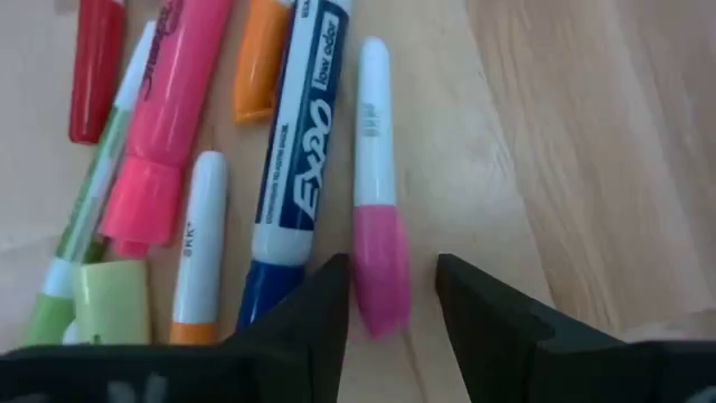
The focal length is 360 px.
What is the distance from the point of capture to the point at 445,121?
11.2 cm

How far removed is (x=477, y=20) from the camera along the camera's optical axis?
11.4 cm

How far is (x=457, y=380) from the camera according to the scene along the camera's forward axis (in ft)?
0.350

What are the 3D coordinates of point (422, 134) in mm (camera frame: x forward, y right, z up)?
(113, 19, 21)

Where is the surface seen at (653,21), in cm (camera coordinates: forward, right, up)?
(11.0, 9.0, 5.5)

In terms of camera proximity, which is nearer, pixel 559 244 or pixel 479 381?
pixel 479 381

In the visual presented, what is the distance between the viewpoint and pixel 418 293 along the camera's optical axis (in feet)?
0.358

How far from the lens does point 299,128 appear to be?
98mm

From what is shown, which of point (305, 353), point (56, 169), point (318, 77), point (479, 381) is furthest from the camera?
point (56, 169)

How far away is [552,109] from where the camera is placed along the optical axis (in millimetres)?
110

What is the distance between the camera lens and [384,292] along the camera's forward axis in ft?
0.322

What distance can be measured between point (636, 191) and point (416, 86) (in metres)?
0.073

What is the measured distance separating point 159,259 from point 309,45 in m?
0.079

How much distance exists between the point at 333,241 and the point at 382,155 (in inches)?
1.19

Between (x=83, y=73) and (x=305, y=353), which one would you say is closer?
(x=305, y=353)

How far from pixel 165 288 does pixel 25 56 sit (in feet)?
0.312

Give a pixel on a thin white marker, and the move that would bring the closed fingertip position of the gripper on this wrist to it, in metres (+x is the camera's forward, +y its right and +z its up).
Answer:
(375,191), offset (-0.008, -0.006, 0.022)

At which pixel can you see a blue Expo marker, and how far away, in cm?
(293,146), 9.8 cm

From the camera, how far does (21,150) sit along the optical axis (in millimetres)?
122
